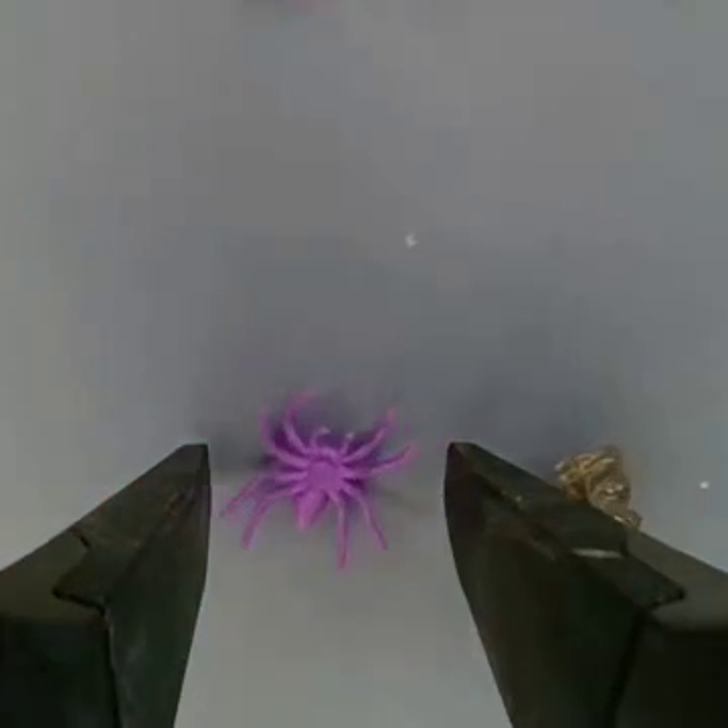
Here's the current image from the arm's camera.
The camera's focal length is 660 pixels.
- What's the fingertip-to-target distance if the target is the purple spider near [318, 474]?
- approximately 0.3 centimetres
